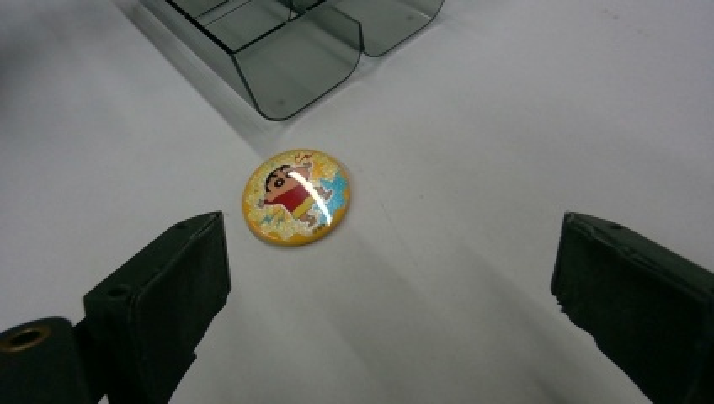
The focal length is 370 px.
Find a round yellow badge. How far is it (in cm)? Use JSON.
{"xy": [295, 194], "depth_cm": 14.4}
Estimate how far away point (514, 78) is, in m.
0.171
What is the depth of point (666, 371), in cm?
6.2
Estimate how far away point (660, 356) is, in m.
0.063
